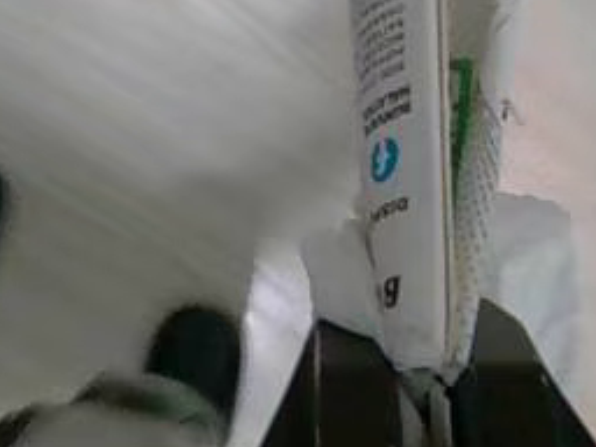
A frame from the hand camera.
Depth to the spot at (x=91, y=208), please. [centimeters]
66.1 centimeters

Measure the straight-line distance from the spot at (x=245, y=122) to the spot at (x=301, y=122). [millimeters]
39 millimeters

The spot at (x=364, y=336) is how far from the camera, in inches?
3.3 inches

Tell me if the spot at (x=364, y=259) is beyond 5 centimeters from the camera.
yes

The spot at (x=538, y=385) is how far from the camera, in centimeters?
7.7 centimeters

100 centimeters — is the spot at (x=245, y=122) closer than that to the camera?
yes

